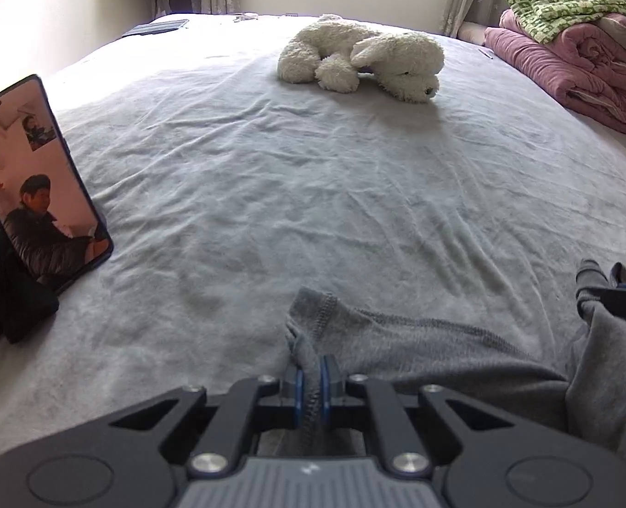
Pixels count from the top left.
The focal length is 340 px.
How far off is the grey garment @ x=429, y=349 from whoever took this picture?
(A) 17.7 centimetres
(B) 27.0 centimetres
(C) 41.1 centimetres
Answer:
(A)
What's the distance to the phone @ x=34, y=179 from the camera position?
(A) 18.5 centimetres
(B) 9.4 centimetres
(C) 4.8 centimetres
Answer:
(A)
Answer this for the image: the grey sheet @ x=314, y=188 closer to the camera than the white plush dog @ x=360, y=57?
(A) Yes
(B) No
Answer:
(A)
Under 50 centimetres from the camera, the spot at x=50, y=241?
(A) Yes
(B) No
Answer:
(A)
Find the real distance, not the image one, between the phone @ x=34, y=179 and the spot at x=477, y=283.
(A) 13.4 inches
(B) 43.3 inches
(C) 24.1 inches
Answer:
(A)
